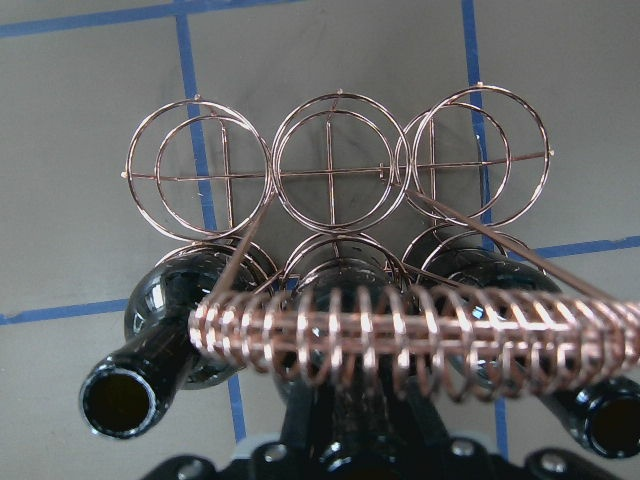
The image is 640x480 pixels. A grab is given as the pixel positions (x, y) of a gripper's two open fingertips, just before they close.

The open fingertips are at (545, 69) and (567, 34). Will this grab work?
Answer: No

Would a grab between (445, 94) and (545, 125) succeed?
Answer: Yes

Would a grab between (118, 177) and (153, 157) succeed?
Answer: Yes

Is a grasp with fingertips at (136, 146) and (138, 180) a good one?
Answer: No

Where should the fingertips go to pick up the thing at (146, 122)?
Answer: [[120, 161], [153, 164]]

